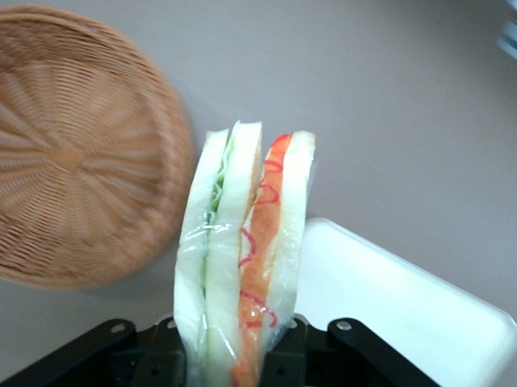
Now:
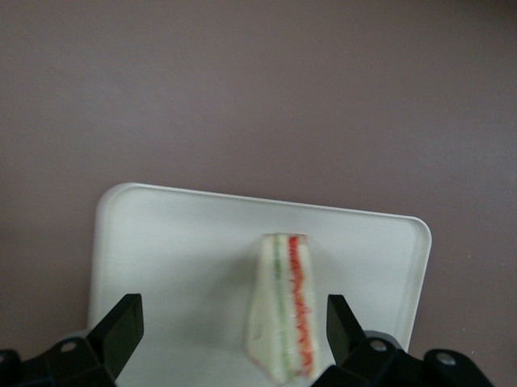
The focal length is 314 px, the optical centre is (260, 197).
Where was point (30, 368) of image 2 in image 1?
on the gripper
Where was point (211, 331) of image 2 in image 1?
hidden
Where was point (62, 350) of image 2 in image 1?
on the gripper
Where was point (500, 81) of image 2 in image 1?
out of view
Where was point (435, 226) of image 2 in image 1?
out of view
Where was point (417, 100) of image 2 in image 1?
out of view
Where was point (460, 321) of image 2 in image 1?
out of view
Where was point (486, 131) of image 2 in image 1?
out of view
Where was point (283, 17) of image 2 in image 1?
[478, 139]
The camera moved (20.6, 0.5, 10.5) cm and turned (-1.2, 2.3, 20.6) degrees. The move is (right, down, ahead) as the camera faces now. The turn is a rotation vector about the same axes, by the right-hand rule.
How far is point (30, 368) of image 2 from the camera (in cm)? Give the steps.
Same point in image 1: it moves with the camera, so can't triangulate
Depth ≈ 10.1 cm
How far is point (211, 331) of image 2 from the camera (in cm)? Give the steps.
Same point in image 1: hidden, so can't triangulate
Depth ≈ 35.1 cm
